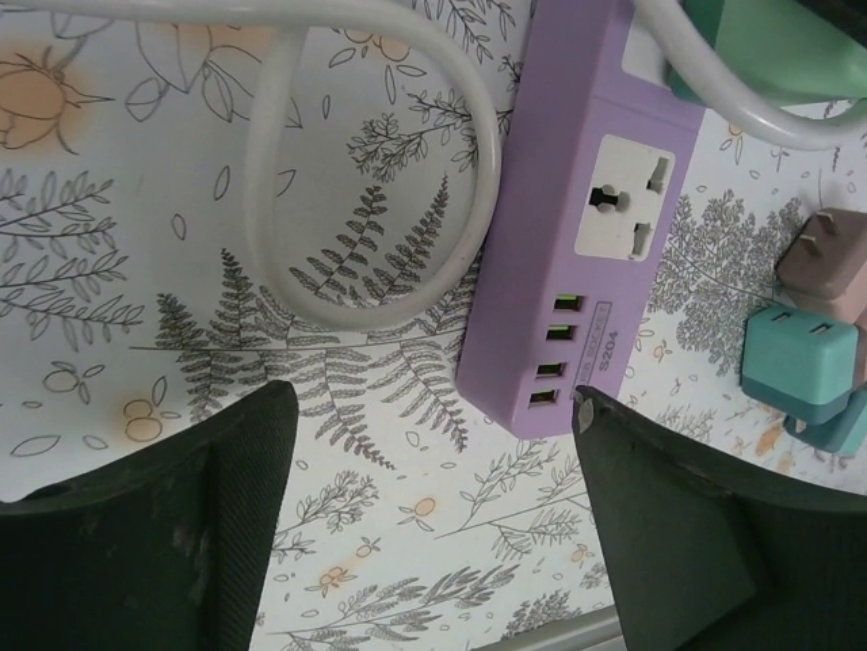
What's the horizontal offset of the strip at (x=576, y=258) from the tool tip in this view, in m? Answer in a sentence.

The TCP must translate sideways to align with the strip at (x=576, y=258), by 0.040m right.

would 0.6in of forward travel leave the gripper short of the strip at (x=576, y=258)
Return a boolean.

true

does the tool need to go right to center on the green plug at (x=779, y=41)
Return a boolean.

true

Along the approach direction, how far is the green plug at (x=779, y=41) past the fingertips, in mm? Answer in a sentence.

Looking down the gripper's axis, the fingertips are behind the green plug at (x=779, y=41) by 44mm.

